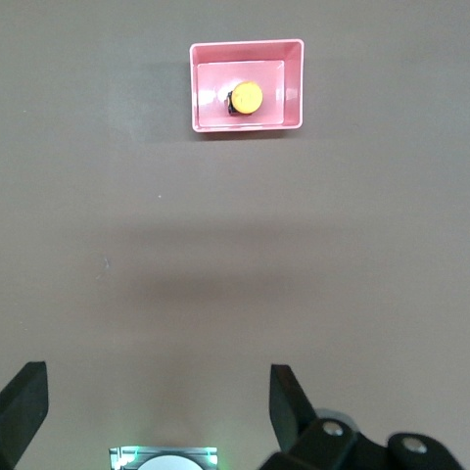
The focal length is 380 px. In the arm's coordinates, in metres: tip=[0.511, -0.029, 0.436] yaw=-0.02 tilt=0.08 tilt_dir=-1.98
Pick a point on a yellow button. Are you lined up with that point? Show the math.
Yellow button: at (247, 97)
Where the gripper would land: (186, 220)
Offset right in the picture ~ 0.082 m
Offset up in the picture ~ 0.171 m
Picture right, in the arm's axes = (cos(yaw), sin(yaw)) = (cos(-0.02), sin(-0.02)) = (1.000, -0.020)
Picture up, in the arm's axes = (-sin(yaw), cos(yaw)) = (0.020, 1.000)
Move = offset right * picture right + offset up * picture up = 0.082 * (1.000, -0.020) + 0.171 * (0.020, 1.000) = (0.085, 0.169) m
Target = tip + move = (0.511, -0.029) + (0.085, 0.169) = (0.596, 0.140) m
Distance to move = sqrt(0.085**2 + 0.169**2) = 0.189 m
Lined up (within 0.02 m)? 0.189 >= 0.02, so no
